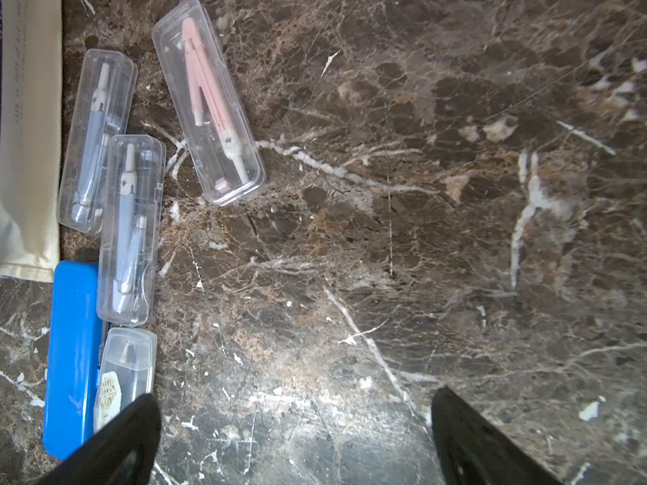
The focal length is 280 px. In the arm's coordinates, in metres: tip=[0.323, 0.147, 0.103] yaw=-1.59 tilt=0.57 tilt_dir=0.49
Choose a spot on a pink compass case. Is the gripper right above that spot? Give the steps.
Pink compass case: at (209, 103)
Spot straight below the gripper: (337, 334)
Gap right in the image ≈ -0.088 m
Gap up in the image ≈ 0.148 m
Image right, in the arm's axes = (cos(yaw), sin(yaw)) = (cos(-1.59), sin(-1.59)) = (-0.019, -1.000)
Image up, in the arm's axes = (-sin(yaw), cos(yaw)) = (1.000, -0.019)
Move = gap right × image right + gap up × image up = -0.088 × (-0.019, -1.000) + 0.148 × (1.000, -0.019) = (0.150, 0.085) m
Goal = tip + move = (0.323, 0.147) + (0.150, 0.085) = (0.473, 0.232) m
Length of the move = √(0.150² + 0.085²) = 0.172 m
Lined up (within 0.02 m)? 0.172 ≥ 0.02, so no
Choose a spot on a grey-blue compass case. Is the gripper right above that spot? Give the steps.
Grey-blue compass case: at (94, 138)
Spot straight below the gripper: (337, 334)
Gap right in the image ≈ -0.200 m
Gap up in the image ≈ 0.138 m
Image right, in the arm's axes = (cos(yaw), sin(yaw)) = (cos(-1.59), sin(-1.59)) = (-0.019, -1.000)
Image up, in the arm's axes = (-sin(yaw), cos(yaw)) = (1.000, -0.019)
Move = gap right × image right + gap up × image up = -0.200 × (-0.019, -1.000) + 0.138 × (1.000, -0.019) = (0.142, 0.197) m
Goal = tip + move = (0.323, 0.147) + (0.142, 0.197) = (0.465, 0.344) m
Length of the move = √(0.142² + 0.197²) = 0.243 m
Lined up (within 0.02 m)? 0.243 ≥ 0.02, so no
